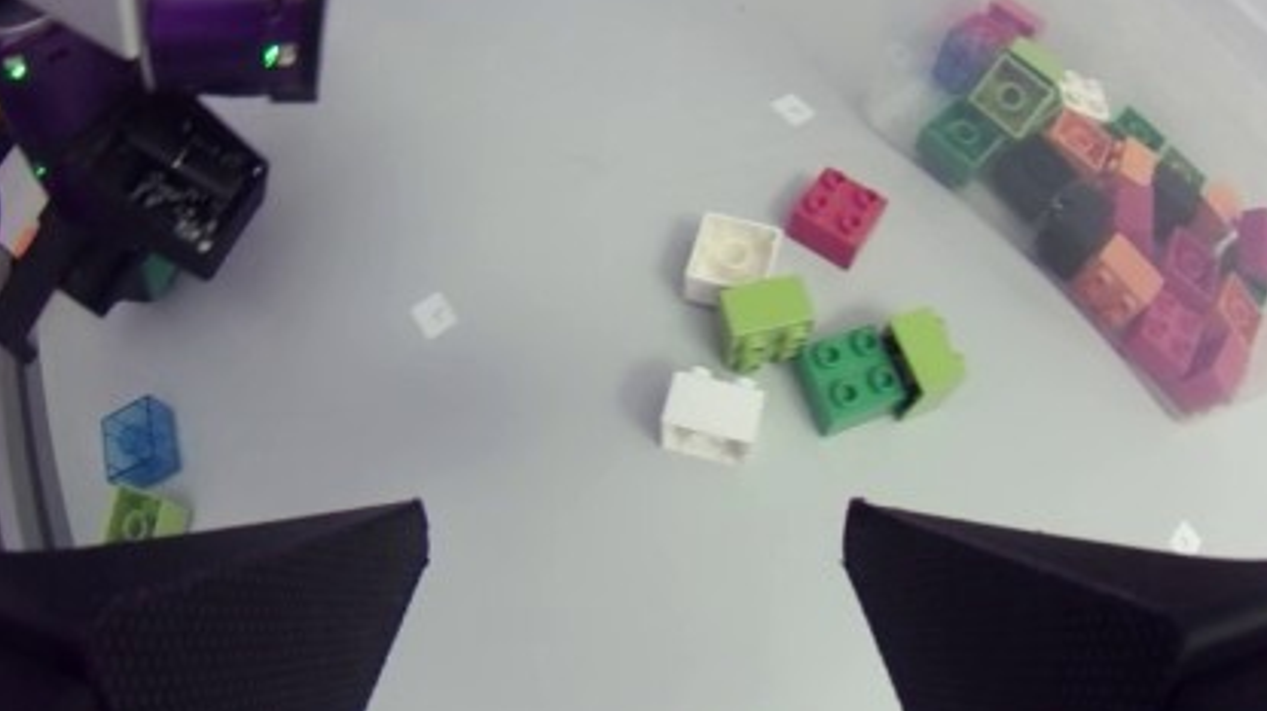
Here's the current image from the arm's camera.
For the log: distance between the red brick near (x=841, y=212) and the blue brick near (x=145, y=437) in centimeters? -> 31.4 cm
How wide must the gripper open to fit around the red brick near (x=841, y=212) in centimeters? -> 3.3 cm
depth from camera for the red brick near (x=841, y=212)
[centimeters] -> 27.8 cm
